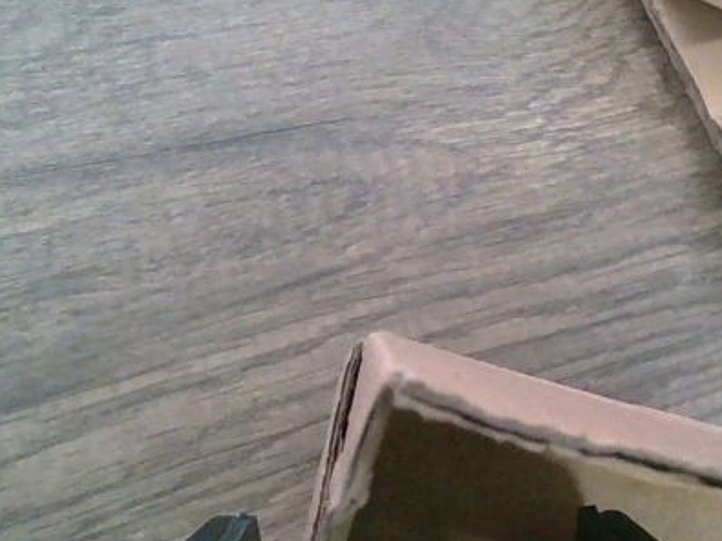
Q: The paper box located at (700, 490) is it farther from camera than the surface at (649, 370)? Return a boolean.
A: False
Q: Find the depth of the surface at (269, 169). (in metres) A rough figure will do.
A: About 0.22 m.
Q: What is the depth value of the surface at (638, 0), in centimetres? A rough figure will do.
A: About 25 cm.
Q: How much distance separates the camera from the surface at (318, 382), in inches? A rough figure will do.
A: About 8 in.
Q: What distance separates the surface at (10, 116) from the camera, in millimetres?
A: About 220 mm.
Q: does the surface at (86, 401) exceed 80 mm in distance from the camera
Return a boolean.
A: True
